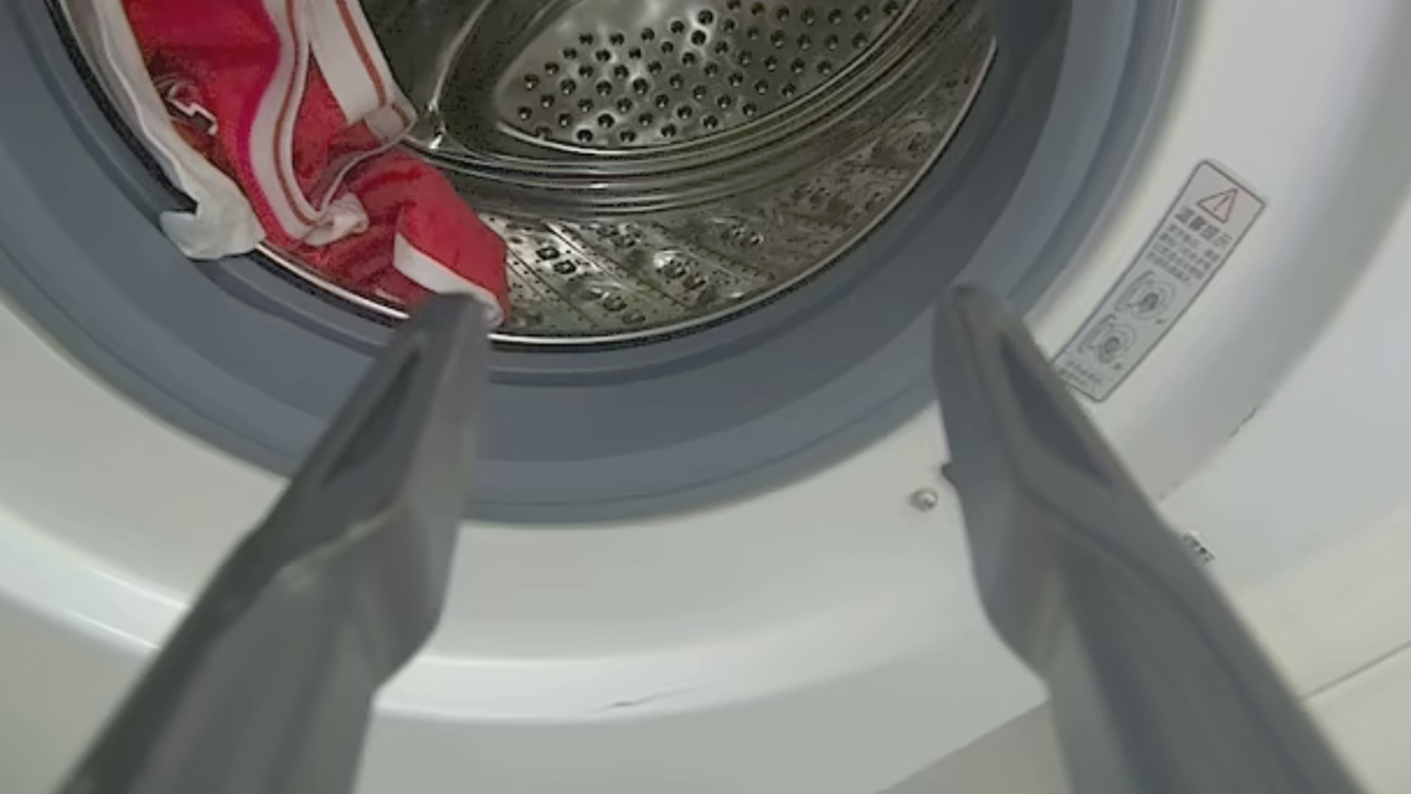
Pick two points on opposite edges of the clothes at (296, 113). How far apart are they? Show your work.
True span ≈ 8.8 cm
Opposite edges: (173, 180), (387, 64)
Span in pixels = √((387 − 173)² + (180 − 64)²) = 243 px
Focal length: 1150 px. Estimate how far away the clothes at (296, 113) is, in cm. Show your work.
Distance from the camera = focal length × true span ÷ span in pixels = 1150 × 8.8 ÷ 243 = 41.6 cm
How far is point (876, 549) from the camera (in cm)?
40.2
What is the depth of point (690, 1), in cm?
70.8
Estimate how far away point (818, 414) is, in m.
0.368
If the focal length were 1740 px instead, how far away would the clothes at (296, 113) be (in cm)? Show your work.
Distance from the camera = focal length × true span ÷ span in pixels = 1740 × 8.8 ÷ 243 = 63.0 cm
